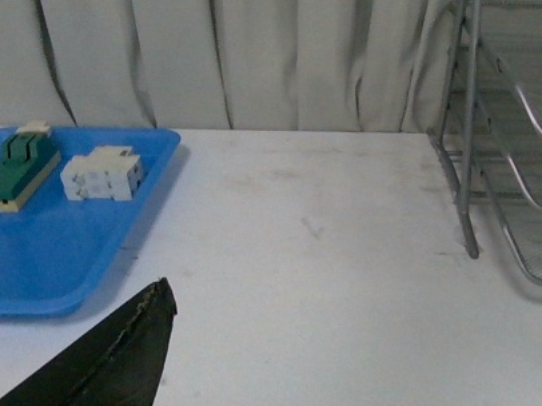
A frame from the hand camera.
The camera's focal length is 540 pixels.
In the camera image, is it false that the green-and-beige block near [15, 168] isn't on the white breaker near [102, 174]'s right?

No.

Were the wrist camera rolled upside down about its lens axis, would the white breaker near [102, 174] show up to the left or right of the green-and-beige block near [15, 168]?

Left.

